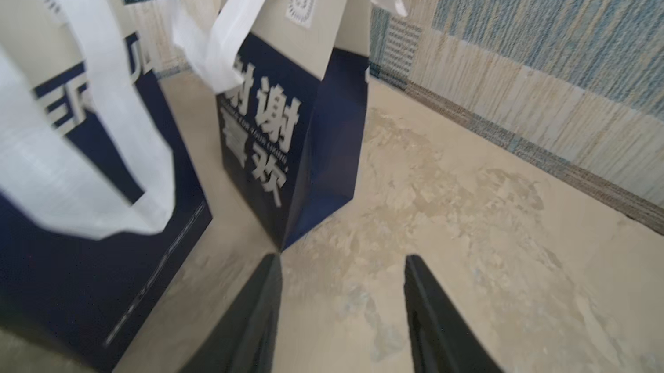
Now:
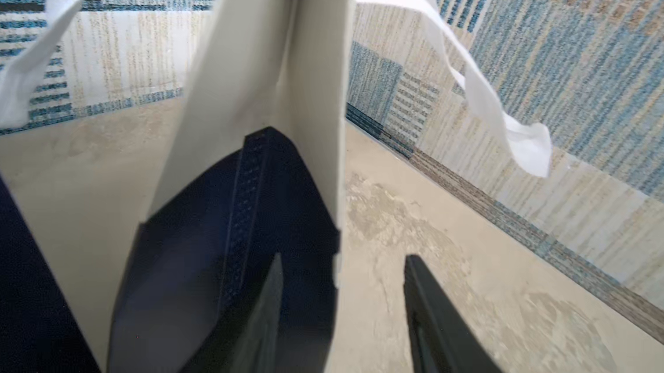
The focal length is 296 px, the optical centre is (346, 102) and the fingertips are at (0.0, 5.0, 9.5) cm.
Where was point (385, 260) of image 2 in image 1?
[376, 154]
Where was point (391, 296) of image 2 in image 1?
[379, 173]
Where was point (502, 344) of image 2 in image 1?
[457, 197]
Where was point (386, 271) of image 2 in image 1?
[376, 160]
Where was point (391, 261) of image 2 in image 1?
[380, 154]
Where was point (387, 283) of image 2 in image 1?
[376, 167]
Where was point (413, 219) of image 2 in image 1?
[400, 129]
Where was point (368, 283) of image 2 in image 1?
[364, 167]
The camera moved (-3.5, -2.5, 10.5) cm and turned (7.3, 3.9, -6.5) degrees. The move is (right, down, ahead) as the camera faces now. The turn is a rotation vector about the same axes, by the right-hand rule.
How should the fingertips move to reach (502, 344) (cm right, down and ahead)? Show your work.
In image 1: (457, 197)
Lens distortion: small
Corrected for the turn = (457, 197) rotated by (-7.3, -3.9, 6.5) degrees = (426, 249)
Shift in y = 249 - 344 = -95 px
Pixels from centre = 249 - 102 = 147 px
Depth = (focal length · move down - pixels from centre · move ahead) / shift = (296 · (-2.5) - 147 · 10.5) / (-95) = (-740 - 1543.5) / (-95) = -2283.5 / (-95) = 24.0 cm
Right of the camera ≈ 12.8 cm
Down from the camera ≈ 18.5 cm
Offset = (right, down, depth) - fingertips = (12.8, 18.5, 24.0) - (0.0, 5.0, 9.5) = (12.8, 13.5, 14.5) cm
Between the fingers? no
